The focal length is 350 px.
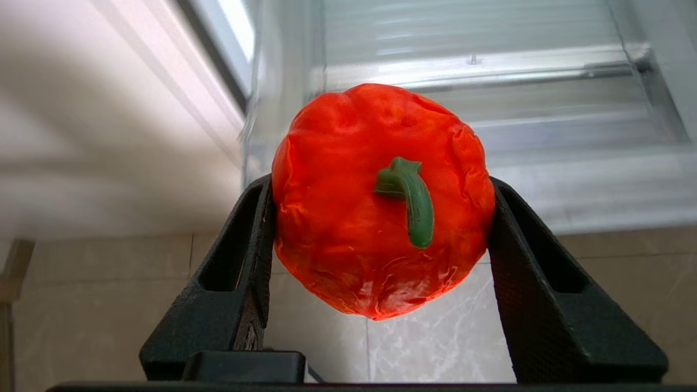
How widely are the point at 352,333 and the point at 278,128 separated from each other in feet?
2.98

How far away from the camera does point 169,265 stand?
1238 millimetres

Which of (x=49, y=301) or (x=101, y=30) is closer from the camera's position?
(x=101, y=30)

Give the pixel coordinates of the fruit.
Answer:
(349, 217)

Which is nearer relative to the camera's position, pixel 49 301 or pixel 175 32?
pixel 175 32

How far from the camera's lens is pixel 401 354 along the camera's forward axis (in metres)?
1.09

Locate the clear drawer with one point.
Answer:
[572,185]

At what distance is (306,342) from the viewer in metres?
1.12

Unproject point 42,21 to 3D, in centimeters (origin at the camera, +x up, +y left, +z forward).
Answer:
(20.3, 35.7, 40.6)

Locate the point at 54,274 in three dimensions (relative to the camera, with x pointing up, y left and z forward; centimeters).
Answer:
(-28.2, 107.2, 126.4)

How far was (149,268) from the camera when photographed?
4.083ft

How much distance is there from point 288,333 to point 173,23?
3.178ft

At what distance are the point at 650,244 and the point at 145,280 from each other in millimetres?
1710

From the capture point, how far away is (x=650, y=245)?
113.4 centimetres

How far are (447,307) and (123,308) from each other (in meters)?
1.10

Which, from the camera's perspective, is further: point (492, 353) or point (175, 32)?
point (492, 353)

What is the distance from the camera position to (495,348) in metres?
1.08

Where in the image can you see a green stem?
(414, 201)

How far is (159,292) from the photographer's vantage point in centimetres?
121.8

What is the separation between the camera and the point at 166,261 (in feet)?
4.08
